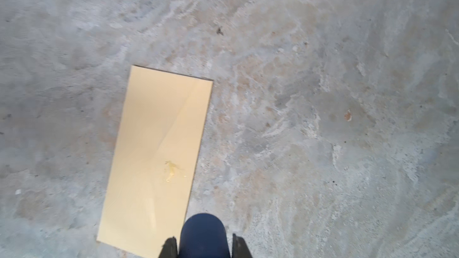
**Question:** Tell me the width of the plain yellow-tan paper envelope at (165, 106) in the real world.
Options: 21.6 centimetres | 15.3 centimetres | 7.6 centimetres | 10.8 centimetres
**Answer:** 10.8 centimetres

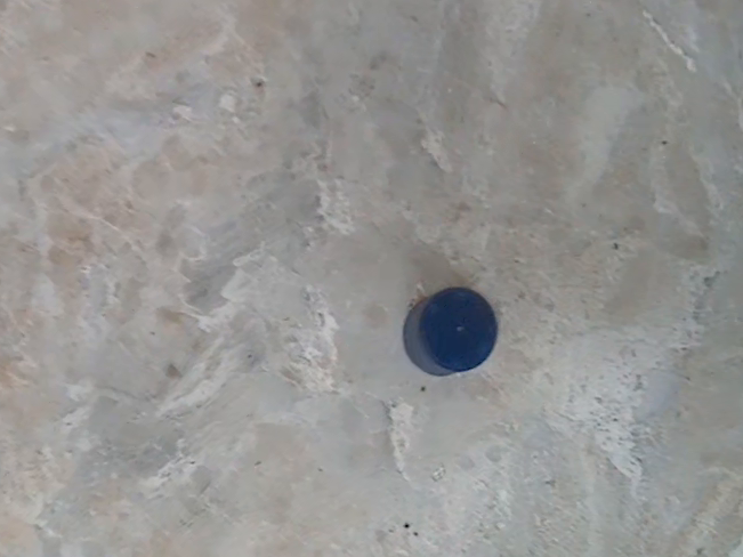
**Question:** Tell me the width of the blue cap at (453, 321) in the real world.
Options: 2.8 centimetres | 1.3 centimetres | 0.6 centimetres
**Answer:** 2.8 centimetres

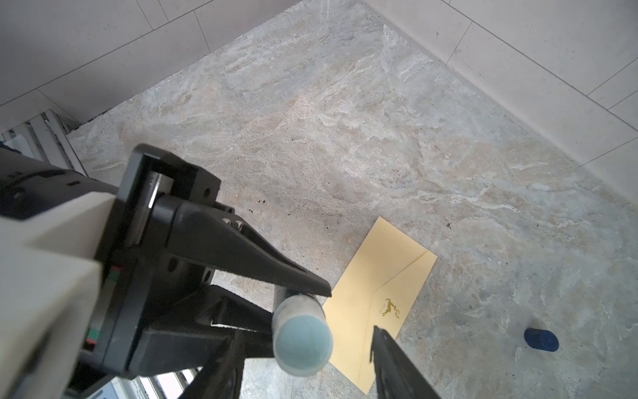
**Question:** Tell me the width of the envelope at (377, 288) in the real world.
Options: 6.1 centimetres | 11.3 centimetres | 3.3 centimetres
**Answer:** 11.3 centimetres

